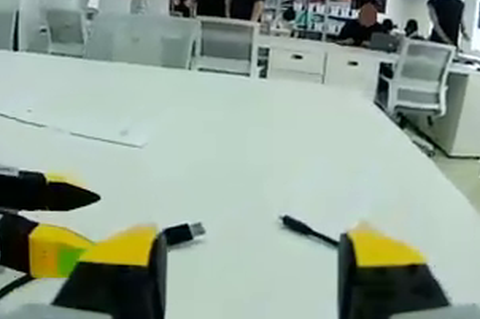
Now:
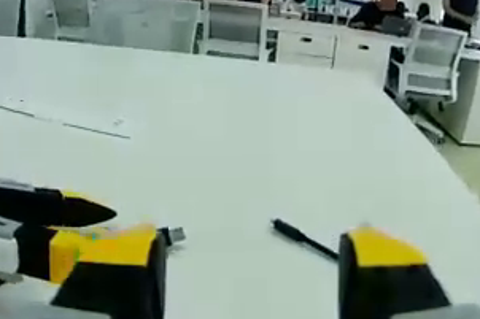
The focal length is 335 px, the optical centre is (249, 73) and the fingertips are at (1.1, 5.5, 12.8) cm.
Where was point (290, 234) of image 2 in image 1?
[298, 228]
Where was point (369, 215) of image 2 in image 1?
[368, 215]
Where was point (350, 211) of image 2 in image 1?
[350, 211]
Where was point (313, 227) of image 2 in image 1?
[318, 222]
